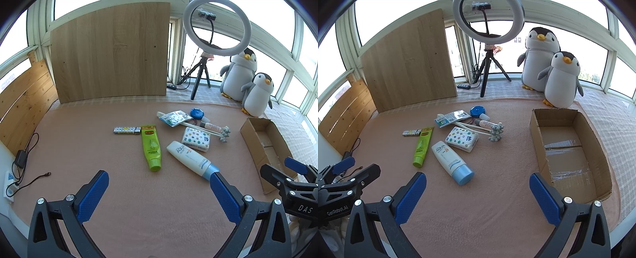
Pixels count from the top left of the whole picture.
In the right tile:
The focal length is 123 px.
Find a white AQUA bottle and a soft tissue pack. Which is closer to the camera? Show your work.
White AQUA bottle: at (449, 158), depth ≈ 28.3 cm
Soft tissue pack: at (461, 140), depth ≈ 31.3 cm
Comparison: 28.3 < 31.3
Answer: white AQUA bottle
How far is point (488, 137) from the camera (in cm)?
34.0
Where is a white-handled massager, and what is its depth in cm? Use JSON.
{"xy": [495, 133], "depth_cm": 30.2}
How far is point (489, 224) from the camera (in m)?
0.20
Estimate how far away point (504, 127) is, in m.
0.36
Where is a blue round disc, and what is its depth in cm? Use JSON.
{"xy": [477, 111], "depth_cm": 40.0}
